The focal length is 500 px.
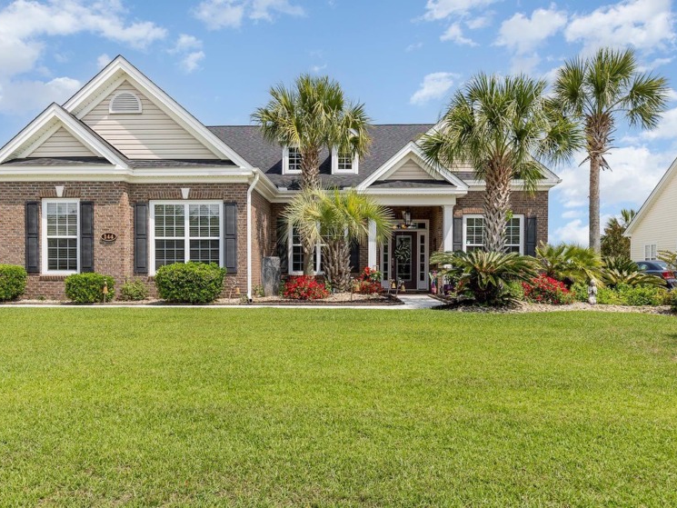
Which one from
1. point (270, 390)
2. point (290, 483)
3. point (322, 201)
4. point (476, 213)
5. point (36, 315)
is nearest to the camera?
point (290, 483)

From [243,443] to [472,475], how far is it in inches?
65.1

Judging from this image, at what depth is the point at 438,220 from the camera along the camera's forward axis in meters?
17.7

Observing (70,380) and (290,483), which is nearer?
(290,483)

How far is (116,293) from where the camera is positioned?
1430 centimetres

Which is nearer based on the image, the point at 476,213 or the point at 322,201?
the point at 322,201

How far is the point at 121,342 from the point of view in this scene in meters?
7.82

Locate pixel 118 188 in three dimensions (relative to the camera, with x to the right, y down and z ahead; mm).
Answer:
(-6343, -1887, 14198)

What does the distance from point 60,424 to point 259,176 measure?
36.8ft

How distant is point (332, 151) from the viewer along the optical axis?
18312 mm

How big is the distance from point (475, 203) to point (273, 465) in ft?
50.4

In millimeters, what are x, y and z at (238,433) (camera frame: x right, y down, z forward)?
(-800, 1432, 3962)

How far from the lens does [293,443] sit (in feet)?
12.3

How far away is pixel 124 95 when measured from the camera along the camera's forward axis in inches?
599

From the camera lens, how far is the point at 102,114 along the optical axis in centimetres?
1531

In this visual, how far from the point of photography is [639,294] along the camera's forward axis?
13866 millimetres

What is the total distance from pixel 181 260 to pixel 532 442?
12.5m

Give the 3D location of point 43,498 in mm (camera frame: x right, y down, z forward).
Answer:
(-1814, 1501, 3012)

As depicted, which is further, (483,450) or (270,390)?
(270,390)

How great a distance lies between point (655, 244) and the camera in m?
25.5

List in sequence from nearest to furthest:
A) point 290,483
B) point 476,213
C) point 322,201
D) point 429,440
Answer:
point 290,483, point 429,440, point 322,201, point 476,213

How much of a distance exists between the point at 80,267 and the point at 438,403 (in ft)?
41.7

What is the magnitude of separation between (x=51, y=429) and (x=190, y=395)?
1269 millimetres
